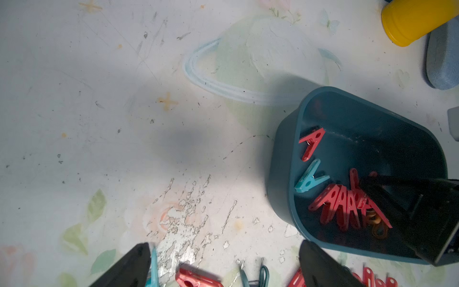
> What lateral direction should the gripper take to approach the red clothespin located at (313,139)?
right
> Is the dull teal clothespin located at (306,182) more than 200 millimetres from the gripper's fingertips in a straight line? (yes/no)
no
